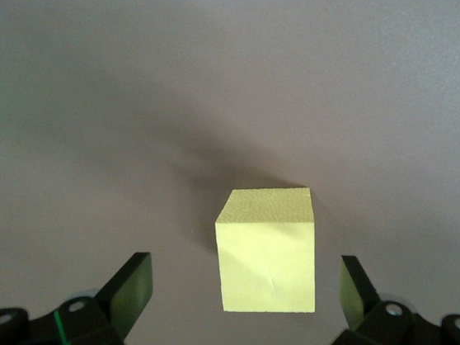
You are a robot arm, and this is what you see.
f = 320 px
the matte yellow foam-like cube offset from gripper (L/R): right by 0.9 cm
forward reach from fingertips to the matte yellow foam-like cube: 2.7 cm
